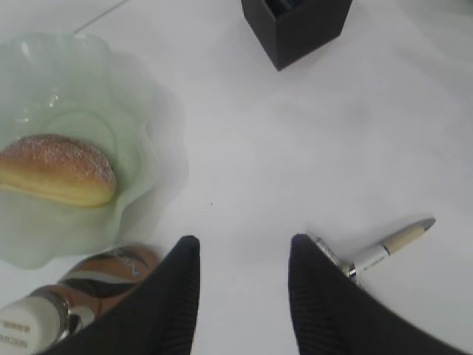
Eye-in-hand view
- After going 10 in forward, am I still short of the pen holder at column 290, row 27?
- No
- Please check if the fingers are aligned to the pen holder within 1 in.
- No
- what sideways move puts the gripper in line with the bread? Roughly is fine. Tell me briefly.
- Estimate: 6 in to the left.
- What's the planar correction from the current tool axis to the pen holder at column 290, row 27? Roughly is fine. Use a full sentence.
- Move the gripper 1 in to the right and 3 in up.
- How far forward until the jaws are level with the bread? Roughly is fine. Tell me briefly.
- Estimated 8 in.
